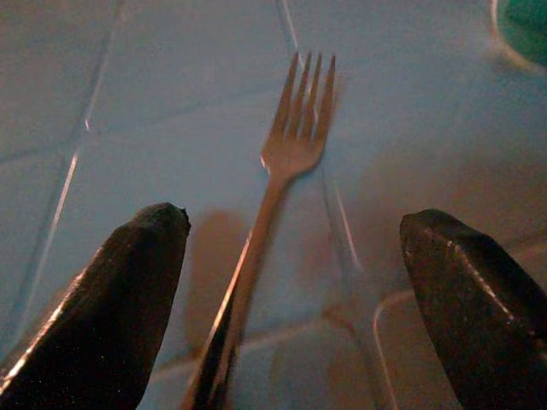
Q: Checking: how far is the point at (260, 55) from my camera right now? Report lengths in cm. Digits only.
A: 16.6
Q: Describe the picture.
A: Two dark gripper fingers frame a metal fork lying on a bluish, tile-like surface, with part of a green object in the top right corner.
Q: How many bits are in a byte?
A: Eight bits
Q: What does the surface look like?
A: It is a bluish, tile-like surface with lines running across it.
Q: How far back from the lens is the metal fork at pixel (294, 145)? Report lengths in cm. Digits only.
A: 12.8
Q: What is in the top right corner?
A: It is part of a green object with a rounded, paler edge, mostly out of view.
